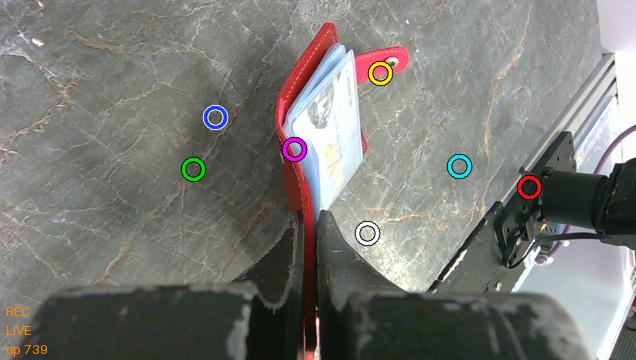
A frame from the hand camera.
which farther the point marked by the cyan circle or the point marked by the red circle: The point marked by the red circle.
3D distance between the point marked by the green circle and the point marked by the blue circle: 1.2 inches.
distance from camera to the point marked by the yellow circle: 9.7 inches.
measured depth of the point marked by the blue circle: 7.6 inches.
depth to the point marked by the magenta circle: 6.0 inches.
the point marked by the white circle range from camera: 10.8 inches.
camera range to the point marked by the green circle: 7.5 inches.
